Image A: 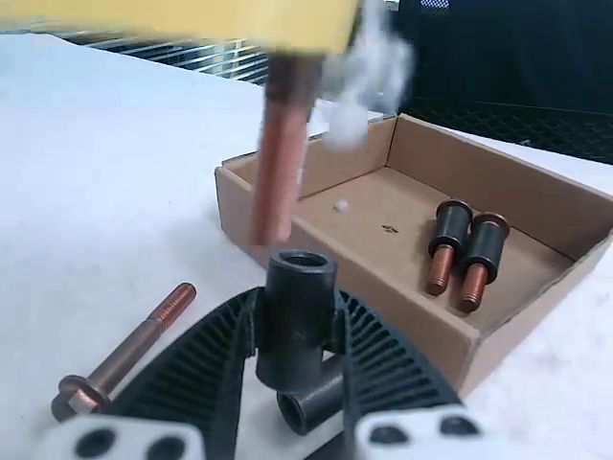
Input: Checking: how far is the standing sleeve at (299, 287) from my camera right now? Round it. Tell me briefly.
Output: Roughly 11 cm.
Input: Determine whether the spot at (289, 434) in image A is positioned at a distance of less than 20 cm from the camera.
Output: yep
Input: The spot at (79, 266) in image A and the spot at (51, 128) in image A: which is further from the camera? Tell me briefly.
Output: The farther one is the spot at (51, 128) in image A.
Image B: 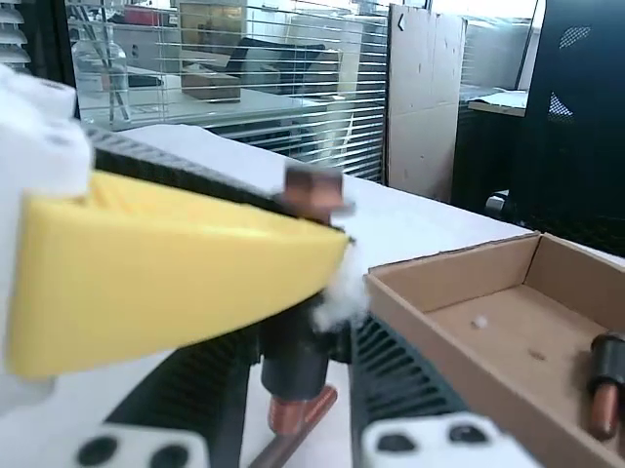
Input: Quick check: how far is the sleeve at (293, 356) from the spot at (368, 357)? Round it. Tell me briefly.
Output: Just about 3 cm.
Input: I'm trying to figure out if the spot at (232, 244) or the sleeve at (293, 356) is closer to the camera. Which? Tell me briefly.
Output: The spot at (232, 244), by the look of it.
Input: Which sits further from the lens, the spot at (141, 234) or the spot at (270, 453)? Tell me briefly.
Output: the spot at (270, 453)
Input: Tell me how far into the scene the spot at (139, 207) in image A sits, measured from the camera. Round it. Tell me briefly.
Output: Somewhere near 28 cm.
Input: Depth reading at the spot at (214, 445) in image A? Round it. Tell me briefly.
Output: 7 cm from the camera.
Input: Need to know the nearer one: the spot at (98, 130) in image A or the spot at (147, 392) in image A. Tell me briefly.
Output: The spot at (147, 392) in image A is in front.
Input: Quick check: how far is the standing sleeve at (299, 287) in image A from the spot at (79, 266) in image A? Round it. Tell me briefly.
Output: Approximately 17 cm.
